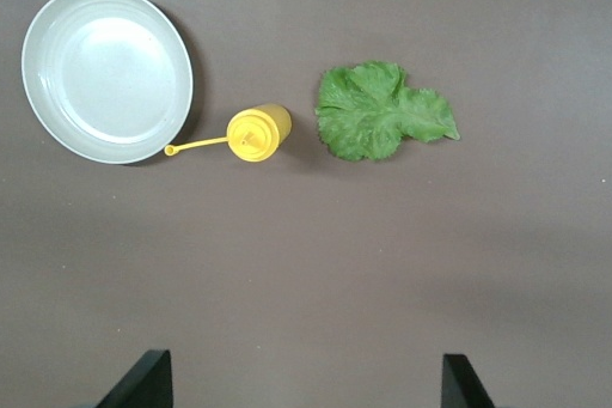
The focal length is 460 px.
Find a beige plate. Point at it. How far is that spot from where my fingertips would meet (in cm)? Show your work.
Where the fingertips would meet: pixel (310, 364), depth ≈ 16.4 cm
Beige plate: pixel (104, 73), depth ≈ 54.4 cm
Forward = object depth − fingertip depth = 54.4 − 16.4 = 38.0 cm
Right of the fingertips ≈ -26.9 cm
Down from the fingertips ≈ -20.5 cm
Total distance = √(forward² + right² + down²) = √(38.0² + (-26.9)² + (-20.5)²) = 50.9 cm
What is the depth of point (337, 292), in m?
0.60
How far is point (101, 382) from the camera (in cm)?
64.7
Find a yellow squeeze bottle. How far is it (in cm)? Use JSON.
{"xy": [259, 132], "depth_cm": 40.8}
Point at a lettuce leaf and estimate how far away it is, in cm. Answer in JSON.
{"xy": [379, 113], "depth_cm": 53.8}
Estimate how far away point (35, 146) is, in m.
0.57
